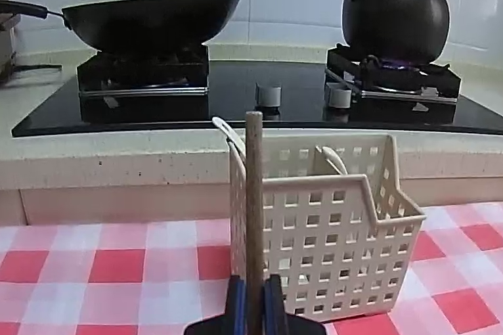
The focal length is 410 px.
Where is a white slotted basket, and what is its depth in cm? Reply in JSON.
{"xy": [339, 235], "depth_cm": 29.2}
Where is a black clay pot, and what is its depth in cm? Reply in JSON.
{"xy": [396, 13], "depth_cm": 62.0}
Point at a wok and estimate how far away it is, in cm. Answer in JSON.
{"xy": [145, 25], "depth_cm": 54.7}
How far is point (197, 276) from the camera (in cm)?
39.4
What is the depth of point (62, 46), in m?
0.892
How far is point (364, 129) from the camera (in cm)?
52.3
